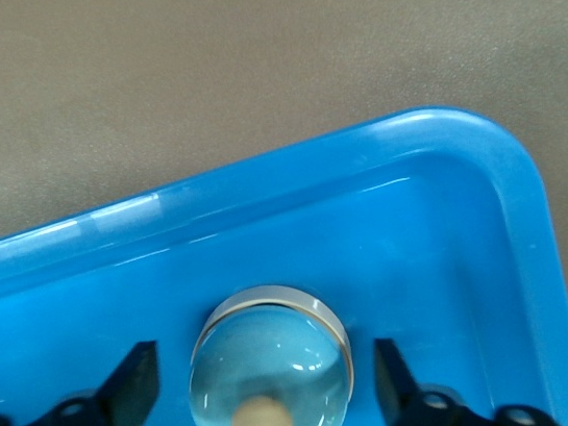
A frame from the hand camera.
Can you see whether the blue bell seen at <272, 369> or the tray floor seen at <425, 254> is farther from the camera? Tell me briefly.
Answer: Farther: the tray floor
Distance from the blue bell seen at <272, 369> to the tray floor seen at <425, 254>, in meters? Tell me briefly.
Answer: Best guess: 0.073 meters.
What's the distance to the spot at <465, 272> from the camera position, in meters? Answer in a sentence.
Answer: I'd say 0.155 meters.
how about the spot at <193, 43>, is it farther than 0.2 meters from the camera
Answer: No
How far off is the spot at <227, 41> from whoever took this picture, in meters? Tell me briefly.
Answer: Close to 0.151 meters.
In the actual world, the spot at <417, 209> is how far from the spot at <67, 31>, in meters? Answer in a sentence.
Answer: I'd say 0.151 meters.
Order the spot at <67, 31> and the spot at <357, 128> by distance to the camera: which is closest? Tell me briefly.
Answer: the spot at <357, 128>
The spot at <412, 70> is less than 0.09 meters from camera, true?
Answer: No
